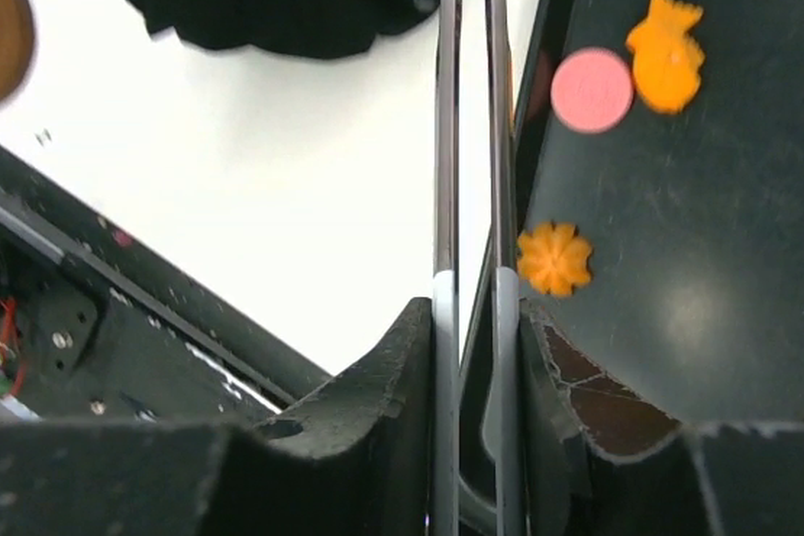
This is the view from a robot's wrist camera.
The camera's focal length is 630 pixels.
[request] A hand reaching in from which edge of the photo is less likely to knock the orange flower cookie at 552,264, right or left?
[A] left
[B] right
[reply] [A]
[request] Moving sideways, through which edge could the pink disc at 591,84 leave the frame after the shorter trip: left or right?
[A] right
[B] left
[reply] [A]
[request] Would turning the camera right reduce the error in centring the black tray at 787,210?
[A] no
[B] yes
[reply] [B]
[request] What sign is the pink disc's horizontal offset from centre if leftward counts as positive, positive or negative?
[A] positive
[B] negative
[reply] [B]
